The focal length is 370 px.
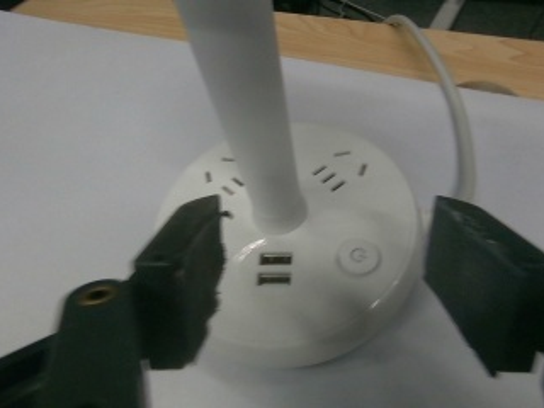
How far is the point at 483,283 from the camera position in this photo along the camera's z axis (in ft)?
0.239

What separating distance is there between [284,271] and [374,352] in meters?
0.051

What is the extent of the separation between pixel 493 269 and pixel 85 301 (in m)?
0.076

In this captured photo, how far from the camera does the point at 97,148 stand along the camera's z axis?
0.254 metres

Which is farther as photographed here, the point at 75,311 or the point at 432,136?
the point at 432,136

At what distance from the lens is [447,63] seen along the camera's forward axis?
279 millimetres

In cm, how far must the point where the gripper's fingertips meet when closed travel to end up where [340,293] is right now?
3.6

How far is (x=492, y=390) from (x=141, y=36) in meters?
0.361

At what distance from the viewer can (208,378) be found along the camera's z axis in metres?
0.154

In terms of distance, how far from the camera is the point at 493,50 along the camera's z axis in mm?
280

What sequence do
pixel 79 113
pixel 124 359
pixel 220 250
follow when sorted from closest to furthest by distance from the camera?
pixel 124 359
pixel 220 250
pixel 79 113

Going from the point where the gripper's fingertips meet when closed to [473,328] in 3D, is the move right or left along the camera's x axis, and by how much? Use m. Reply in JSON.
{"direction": "right", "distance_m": 0.029}

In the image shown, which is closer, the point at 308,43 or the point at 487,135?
the point at 487,135

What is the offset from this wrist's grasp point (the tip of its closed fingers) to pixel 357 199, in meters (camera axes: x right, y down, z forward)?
(0.023, -0.008, 0.045)

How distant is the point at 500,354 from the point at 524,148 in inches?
6.64

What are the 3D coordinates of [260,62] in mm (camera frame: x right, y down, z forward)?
(-3, -37, 97)

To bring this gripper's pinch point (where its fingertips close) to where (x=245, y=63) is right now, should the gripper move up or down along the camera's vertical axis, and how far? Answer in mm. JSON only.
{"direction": "up", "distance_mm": 43}

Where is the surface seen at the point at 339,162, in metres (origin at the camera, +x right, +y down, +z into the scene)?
(0.031, -0.019, 0.171)

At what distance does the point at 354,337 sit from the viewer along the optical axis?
0.132m

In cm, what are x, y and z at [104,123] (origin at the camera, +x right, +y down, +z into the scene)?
(-12.0, -5.8, 26.9)

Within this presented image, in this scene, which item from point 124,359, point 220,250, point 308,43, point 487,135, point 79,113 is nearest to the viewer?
point 124,359

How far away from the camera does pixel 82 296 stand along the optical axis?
67mm

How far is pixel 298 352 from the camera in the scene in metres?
0.130

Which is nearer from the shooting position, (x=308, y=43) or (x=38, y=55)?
(x=308, y=43)

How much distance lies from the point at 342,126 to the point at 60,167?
7.32 inches

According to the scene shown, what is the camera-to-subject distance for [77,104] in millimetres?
290
